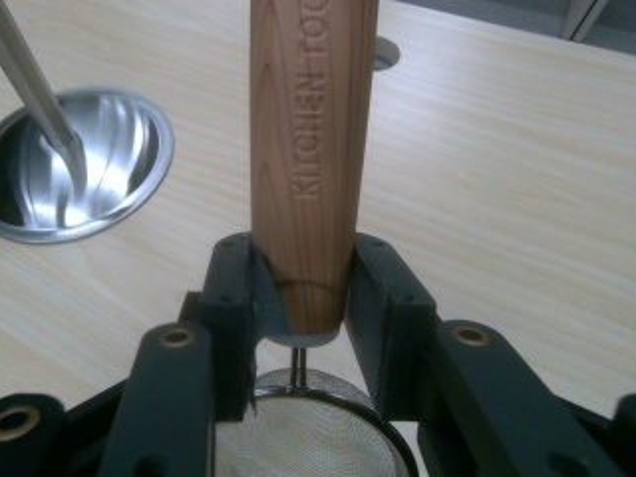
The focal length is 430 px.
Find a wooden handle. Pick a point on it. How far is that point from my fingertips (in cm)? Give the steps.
Where the fingertips would meet: at (293, 263), depth ~ 11.2 cm
Wooden handle: at (311, 34), depth ~ 7.7 cm
Forward = object depth - fingertip depth = 7.7 - 11.2 = -3.5 cm
Right of the fingertips ~ 0.0 cm
Down from the fingertips ~ -4.3 cm
Straight-line distance = sqrt(forward**2 + right**2 + down**2) = sqrt((-3.5)**2 + 0.0**2 + (-4.3)**2) = 5.5 cm
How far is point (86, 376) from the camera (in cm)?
23.1
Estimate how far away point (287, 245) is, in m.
0.091
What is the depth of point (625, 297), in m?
0.239
